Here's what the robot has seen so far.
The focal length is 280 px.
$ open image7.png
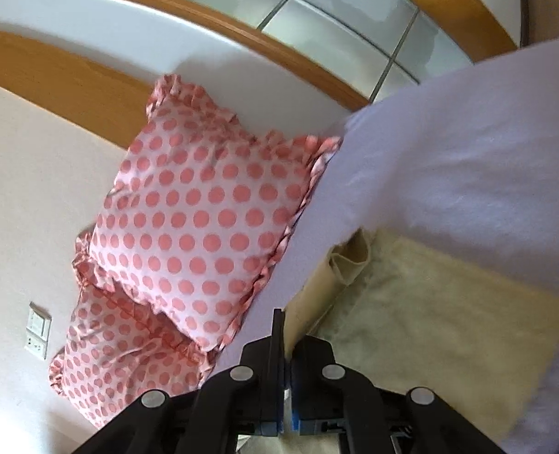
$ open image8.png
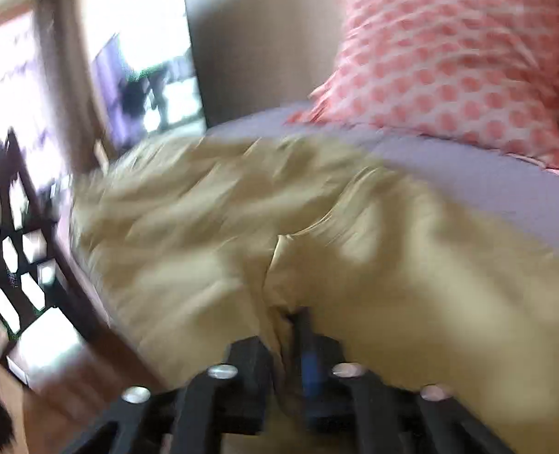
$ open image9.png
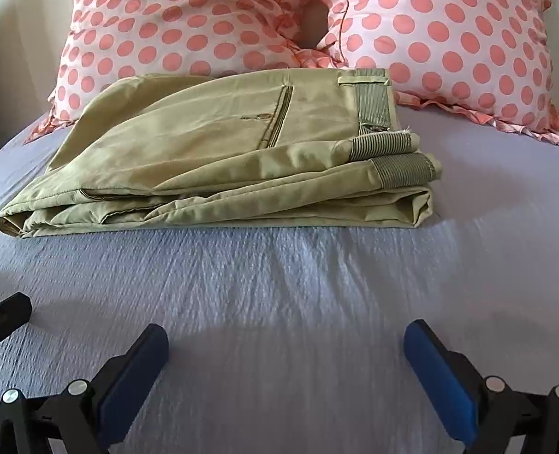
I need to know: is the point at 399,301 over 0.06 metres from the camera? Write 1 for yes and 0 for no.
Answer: 1
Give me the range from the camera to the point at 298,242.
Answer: 0.148 metres.
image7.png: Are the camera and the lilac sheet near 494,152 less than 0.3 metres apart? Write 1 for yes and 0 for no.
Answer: 1
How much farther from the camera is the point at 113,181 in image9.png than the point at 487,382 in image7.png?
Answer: 0.053 metres.
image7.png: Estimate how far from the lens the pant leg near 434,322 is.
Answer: 0.131 metres.
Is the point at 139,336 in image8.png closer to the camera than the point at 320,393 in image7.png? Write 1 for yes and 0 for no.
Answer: 0
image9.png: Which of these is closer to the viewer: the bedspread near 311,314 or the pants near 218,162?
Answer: The bedspread.
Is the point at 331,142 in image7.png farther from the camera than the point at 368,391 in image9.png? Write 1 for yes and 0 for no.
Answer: 1
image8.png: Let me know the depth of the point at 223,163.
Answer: 0.294 metres.
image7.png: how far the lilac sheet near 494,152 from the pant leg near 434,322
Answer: 0.117 metres.
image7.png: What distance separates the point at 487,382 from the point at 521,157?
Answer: 0.126 metres.
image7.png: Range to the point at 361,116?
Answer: 0.429 metres.
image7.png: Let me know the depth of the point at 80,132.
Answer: 0.557 metres.
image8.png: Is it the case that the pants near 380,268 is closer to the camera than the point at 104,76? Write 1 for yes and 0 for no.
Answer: 1
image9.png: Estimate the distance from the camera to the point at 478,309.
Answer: 0.111 metres.
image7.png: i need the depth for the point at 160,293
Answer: 0.464 metres.
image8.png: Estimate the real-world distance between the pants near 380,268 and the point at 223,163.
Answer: 0.202 metres.
